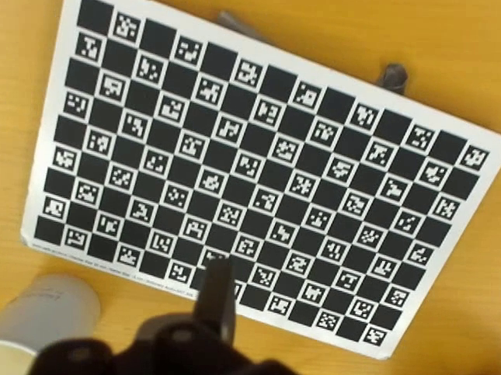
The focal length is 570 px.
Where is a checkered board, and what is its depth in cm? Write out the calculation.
Position in the image: (222, 151)
Endpoints: (44, 105), (447, 256)
Apparent span = √((447 − 44)² + (256 − 105)²) = 430 px
Actual span ≈ 29.8 cm
Depth = focal length × actual span ÷ apparent span = 570 × 29.8 ÷ 430 = 39.5 cm
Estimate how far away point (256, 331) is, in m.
0.456
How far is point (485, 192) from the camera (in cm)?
39.2
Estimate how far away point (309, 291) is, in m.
0.432
